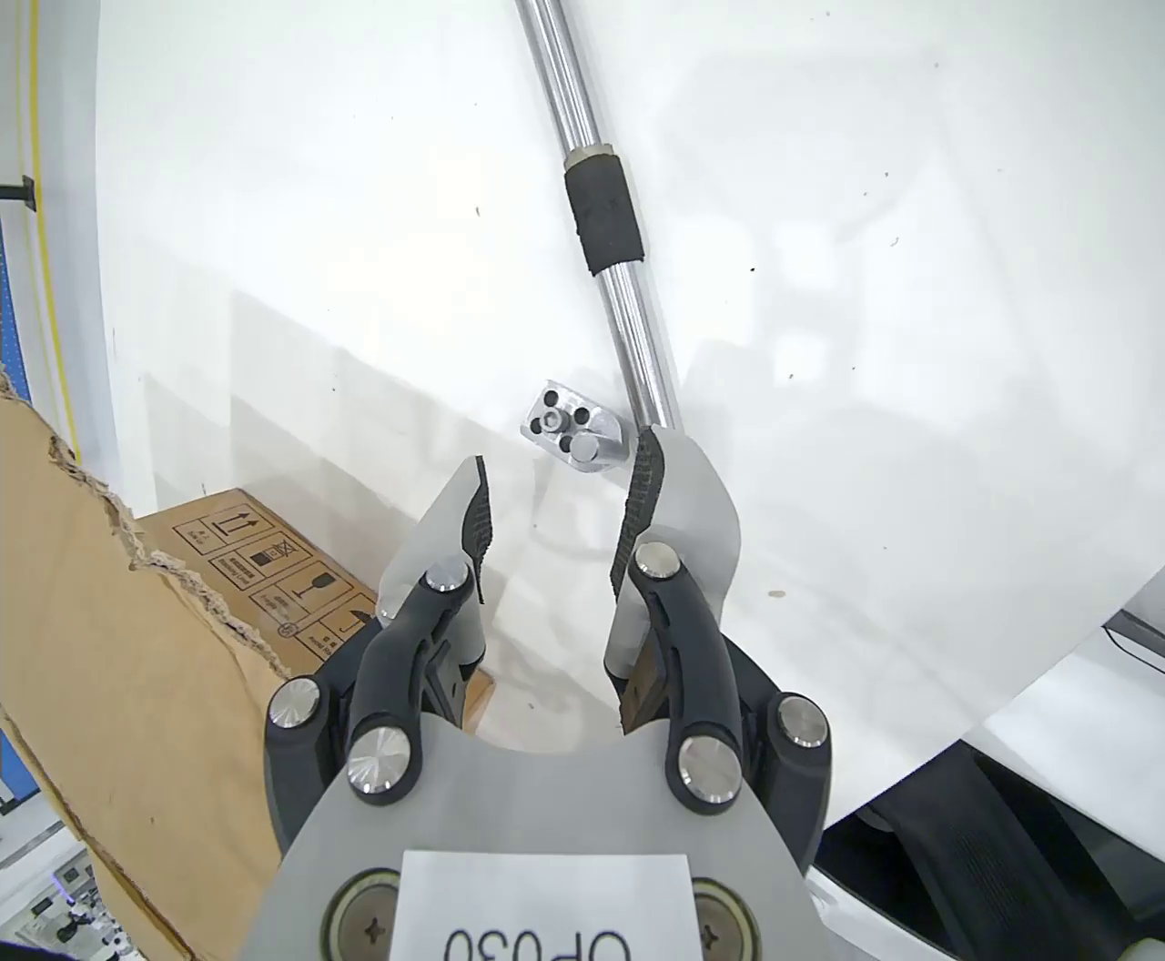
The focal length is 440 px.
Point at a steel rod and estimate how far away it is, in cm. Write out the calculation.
Pixel: (639, 331)
Edge pixels: (576, 219), (632, 204)
Apparent size = sqrt((632 - 576)**2 + (219 - 204)**2) = 58 px
Physical size ~ 1.9 cm
Distance from the camera = focal length * physical size / apparent size = 440 * 1.9 / 58 = 14.4 cm
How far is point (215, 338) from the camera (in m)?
0.275
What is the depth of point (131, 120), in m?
0.256
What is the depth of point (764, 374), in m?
0.143
